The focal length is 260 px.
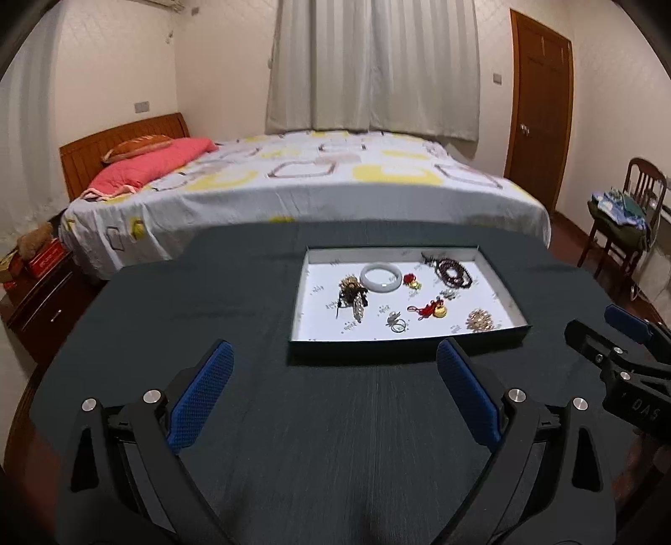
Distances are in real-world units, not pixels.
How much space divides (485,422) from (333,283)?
14.20 inches

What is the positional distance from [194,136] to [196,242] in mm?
1879

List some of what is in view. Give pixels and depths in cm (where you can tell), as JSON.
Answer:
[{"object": "gold brooch", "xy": [479, 320], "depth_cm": 32.6}, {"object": "pale bangle", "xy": [381, 277]}, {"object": "dark cloth-covered table", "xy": [167, 318], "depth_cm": 35.2}, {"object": "wooden door", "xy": [538, 105]}, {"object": "small ring", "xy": [399, 325]}, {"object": "bed", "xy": [293, 188], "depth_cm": 66.0}]

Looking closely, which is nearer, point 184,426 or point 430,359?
point 184,426

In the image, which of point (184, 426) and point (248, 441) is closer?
point (184, 426)

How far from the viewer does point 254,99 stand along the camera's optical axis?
5.505 ft

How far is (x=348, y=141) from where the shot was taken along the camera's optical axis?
1.375 metres

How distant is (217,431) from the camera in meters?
0.217

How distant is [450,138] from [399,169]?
4.679 feet

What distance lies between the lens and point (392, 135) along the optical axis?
5.490 ft

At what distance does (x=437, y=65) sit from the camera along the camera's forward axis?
135.8cm

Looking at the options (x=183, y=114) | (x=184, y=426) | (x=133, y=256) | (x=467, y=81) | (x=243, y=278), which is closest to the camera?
(x=184, y=426)

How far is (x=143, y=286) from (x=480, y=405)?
21.99 inches

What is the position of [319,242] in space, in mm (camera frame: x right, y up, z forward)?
(-36, 62, 561)

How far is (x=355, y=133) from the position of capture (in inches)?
68.65

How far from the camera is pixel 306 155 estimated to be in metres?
1.013

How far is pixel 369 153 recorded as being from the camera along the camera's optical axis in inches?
39.80

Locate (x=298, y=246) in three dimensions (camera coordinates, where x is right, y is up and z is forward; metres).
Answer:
(-0.079, 0.052, 0.542)
